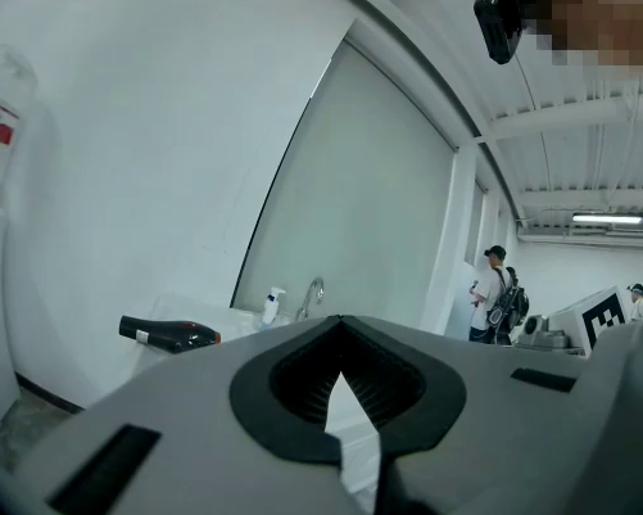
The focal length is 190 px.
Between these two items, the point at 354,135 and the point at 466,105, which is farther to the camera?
the point at 466,105

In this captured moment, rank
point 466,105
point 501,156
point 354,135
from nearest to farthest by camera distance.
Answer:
point 354,135 → point 466,105 → point 501,156

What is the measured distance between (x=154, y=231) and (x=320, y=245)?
72.4cm

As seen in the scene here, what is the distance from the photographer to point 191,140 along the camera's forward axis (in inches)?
21.05

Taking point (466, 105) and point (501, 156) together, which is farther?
point (501, 156)

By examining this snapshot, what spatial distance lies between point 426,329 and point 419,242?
2.594 feet

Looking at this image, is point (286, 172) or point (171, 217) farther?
point (286, 172)

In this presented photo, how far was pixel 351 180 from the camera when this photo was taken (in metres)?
1.039

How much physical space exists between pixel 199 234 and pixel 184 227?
0.186 feet

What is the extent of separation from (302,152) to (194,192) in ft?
1.805

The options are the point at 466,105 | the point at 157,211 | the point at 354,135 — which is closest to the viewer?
the point at 157,211

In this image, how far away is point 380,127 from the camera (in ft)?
3.550

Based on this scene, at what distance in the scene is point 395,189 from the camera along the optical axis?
4.012 ft

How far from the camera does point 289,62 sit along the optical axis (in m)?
0.605

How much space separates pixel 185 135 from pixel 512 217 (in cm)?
448.7

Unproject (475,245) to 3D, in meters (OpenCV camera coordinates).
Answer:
(1.949, -0.087, 2.057)

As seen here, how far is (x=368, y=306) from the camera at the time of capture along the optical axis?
125.8 cm

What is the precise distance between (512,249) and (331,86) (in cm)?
416.1

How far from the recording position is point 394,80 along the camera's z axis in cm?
105.2

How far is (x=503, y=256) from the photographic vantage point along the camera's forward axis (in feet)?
5.132

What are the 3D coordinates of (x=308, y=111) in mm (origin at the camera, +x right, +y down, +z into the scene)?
(-80, -769, 853)

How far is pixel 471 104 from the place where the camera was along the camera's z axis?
111.2 cm

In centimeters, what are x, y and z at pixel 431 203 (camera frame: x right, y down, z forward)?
(94.4, -44.2, 146.4)
